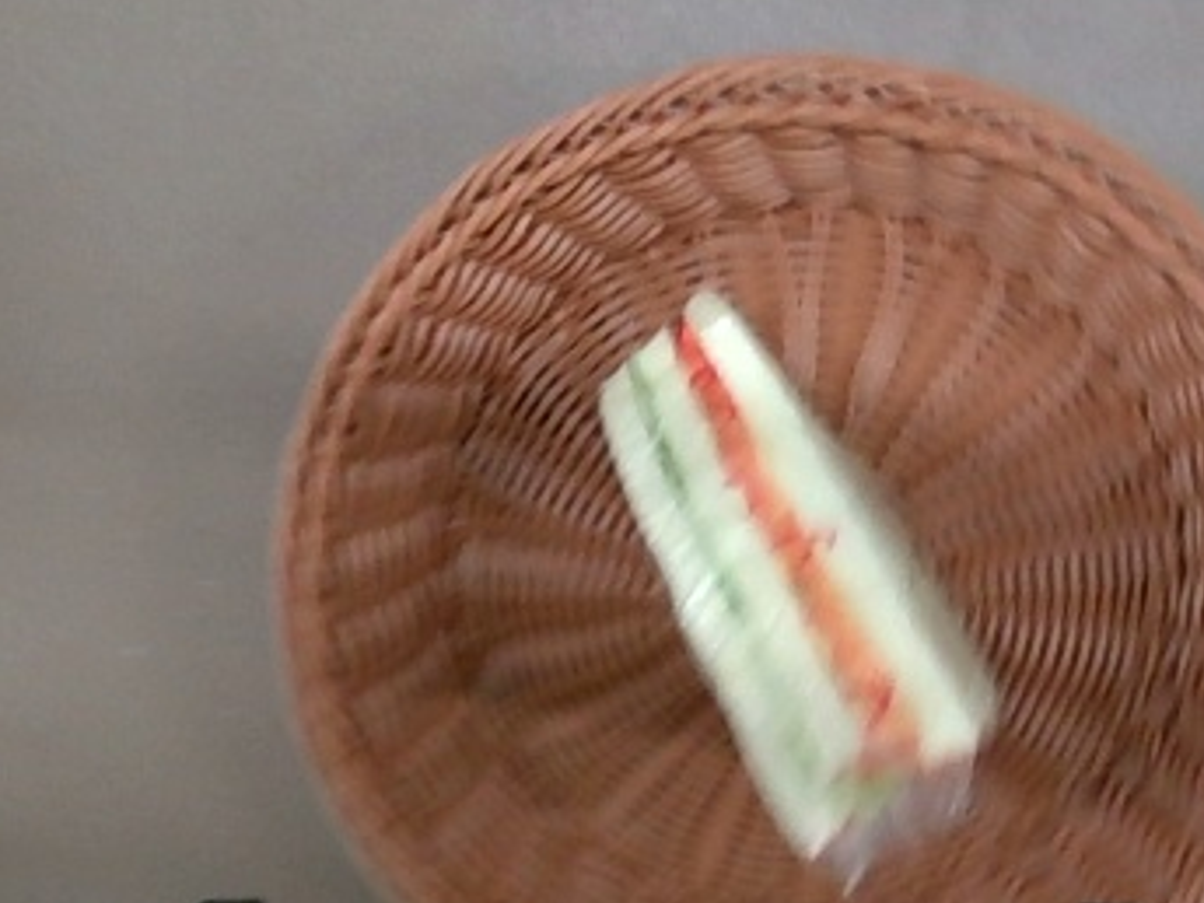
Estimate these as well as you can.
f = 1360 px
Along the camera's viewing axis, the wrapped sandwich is 30.3 cm out.
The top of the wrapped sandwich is 12.7 cm above the table.
